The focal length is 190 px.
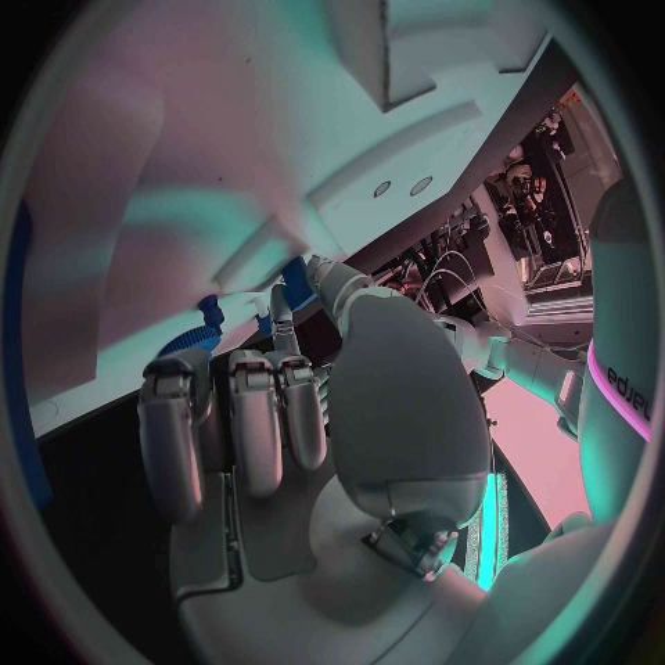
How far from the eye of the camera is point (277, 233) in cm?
9.0

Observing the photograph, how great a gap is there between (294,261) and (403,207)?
0.108 m

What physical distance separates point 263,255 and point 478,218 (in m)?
1.480

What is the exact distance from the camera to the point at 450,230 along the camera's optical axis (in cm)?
104.2

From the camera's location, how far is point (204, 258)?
77mm

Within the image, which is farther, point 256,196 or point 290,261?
point 290,261

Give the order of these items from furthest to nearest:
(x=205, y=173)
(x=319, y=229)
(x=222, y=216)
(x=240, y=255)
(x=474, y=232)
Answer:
1. (x=474, y=232)
2. (x=319, y=229)
3. (x=240, y=255)
4. (x=222, y=216)
5. (x=205, y=173)

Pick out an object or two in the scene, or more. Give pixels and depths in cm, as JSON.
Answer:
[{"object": "pale curved panel", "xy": [301, 125], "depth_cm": 4.8}]

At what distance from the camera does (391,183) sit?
99mm

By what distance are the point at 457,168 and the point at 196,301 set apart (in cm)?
23.5

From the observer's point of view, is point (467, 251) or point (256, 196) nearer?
point (256, 196)

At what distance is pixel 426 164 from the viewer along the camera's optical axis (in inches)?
3.67

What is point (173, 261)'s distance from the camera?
6.3cm

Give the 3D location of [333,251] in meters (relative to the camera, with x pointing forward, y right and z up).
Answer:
(0.175, 0.006, 0.063)

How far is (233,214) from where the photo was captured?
67 millimetres

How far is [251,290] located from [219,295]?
0.078ft

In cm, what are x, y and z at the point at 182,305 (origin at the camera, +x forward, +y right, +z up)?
(9.5, -9.0, 1.3)

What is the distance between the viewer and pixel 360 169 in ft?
0.261
